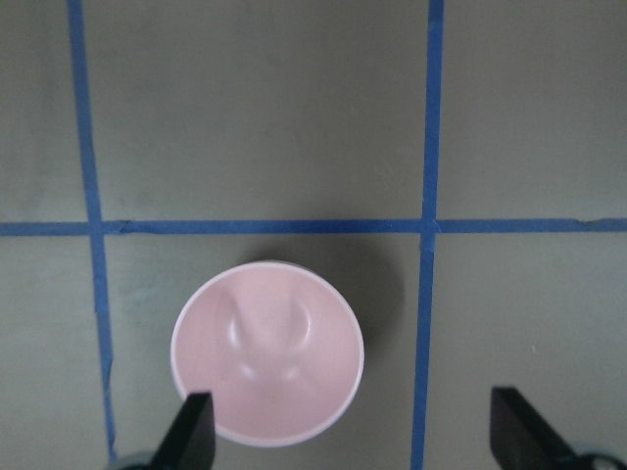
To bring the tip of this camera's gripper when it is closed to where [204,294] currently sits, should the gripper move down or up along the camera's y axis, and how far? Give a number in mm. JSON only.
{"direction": "up", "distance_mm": 22}

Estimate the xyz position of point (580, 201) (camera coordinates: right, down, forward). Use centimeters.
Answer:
(18.8, -2.5, 32.0)

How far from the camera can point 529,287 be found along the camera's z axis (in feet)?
1.086

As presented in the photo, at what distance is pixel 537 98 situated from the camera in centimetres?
30.8

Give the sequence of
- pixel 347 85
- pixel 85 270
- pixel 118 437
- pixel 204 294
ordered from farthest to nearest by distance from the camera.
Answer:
pixel 118 437 > pixel 85 270 > pixel 347 85 > pixel 204 294

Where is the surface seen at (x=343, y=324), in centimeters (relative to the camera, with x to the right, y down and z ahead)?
(1.8, 5.7, 29.5)

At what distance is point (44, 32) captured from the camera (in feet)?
0.982

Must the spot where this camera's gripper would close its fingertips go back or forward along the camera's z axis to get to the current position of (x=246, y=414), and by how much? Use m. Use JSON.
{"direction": "forward", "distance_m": 0.147}

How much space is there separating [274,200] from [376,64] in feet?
0.376

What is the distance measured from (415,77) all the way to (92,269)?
0.263 meters

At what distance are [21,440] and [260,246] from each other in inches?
9.51

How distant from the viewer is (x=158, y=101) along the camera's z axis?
1.008 feet

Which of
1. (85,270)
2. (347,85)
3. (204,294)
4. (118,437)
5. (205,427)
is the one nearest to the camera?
(205,427)

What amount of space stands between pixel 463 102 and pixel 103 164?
251mm

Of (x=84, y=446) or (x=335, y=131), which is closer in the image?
(x=335, y=131)

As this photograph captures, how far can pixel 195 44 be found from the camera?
0.988ft

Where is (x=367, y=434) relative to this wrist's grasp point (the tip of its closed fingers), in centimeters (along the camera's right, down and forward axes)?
(2.9, 9.5, 19.0)

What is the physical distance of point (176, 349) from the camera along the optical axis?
28.2 centimetres

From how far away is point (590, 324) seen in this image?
336 mm

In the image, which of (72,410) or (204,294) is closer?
(204,294)

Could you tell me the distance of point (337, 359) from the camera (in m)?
0.308

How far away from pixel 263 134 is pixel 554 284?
23.6cm

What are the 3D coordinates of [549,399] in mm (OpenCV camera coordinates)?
(179, 124, 346)

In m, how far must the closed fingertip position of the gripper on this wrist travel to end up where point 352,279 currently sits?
0.172

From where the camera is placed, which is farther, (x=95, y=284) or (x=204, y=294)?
(x=95, y=284)

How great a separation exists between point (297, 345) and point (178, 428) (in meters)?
0.215

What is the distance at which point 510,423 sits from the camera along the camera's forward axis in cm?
13.0
